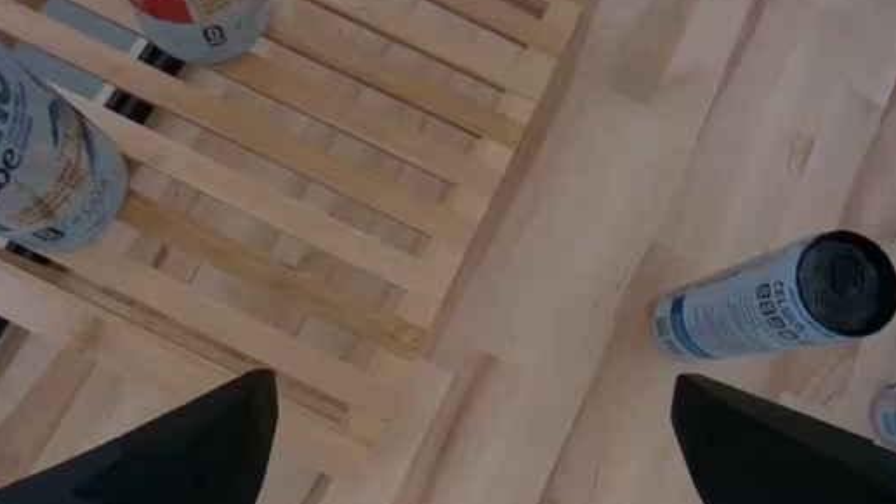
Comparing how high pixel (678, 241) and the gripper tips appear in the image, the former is higher.
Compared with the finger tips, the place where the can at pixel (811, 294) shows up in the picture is higher.
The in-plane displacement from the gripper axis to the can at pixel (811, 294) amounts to 17.3 centimetres to the right and 3.3 centimetres down.
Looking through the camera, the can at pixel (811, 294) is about 27.6 centimetres away.
